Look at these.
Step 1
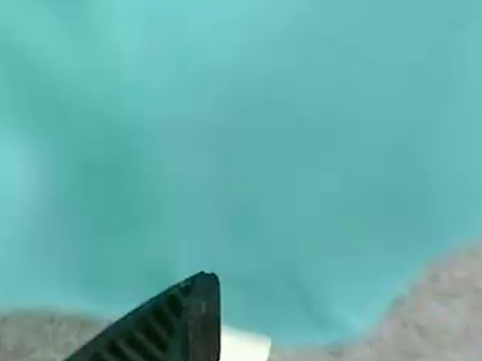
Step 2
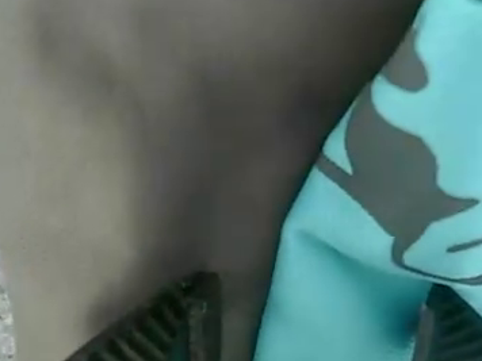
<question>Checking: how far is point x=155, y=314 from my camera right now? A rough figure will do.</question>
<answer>It's about 12 cm away.</answer>
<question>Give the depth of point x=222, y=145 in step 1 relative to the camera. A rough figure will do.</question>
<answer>Roughly 20 cm from the viewpoint.</answer>
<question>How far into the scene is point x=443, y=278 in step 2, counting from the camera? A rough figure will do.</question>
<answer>Estimated at 13 cm.</answer>
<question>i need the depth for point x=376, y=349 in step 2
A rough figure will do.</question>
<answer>Close to 13 cm.</answer>
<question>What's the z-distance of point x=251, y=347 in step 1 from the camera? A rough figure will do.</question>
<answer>Roughly 22 cm.</answer>
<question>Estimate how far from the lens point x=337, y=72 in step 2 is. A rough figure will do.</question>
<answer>Point x=337, y=72 in step 2 sits about 13 cm away.</answer>
